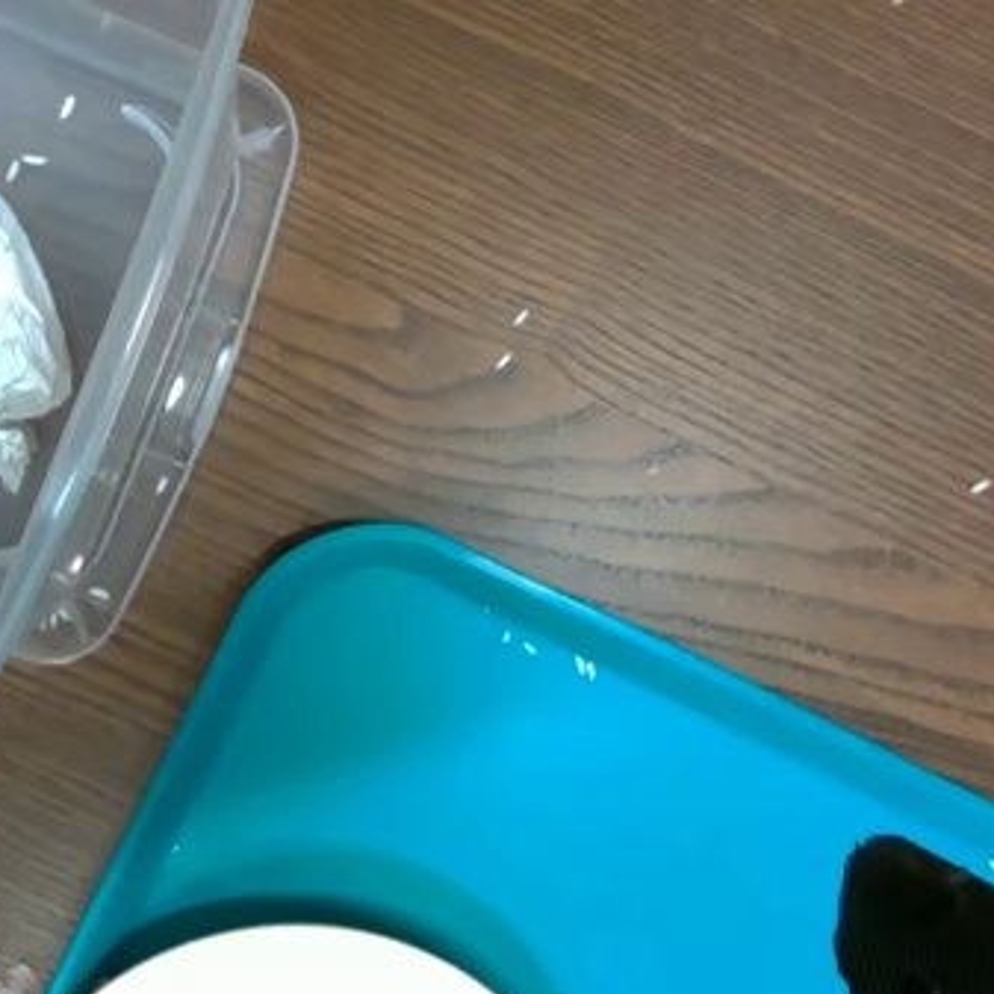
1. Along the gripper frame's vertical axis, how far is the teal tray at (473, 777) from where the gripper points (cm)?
Shift 13.2 cm down.
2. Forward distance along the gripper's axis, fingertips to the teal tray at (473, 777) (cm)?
The teal tray at (473, 777) is 17.0 cm ahead.
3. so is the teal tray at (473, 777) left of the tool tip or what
No
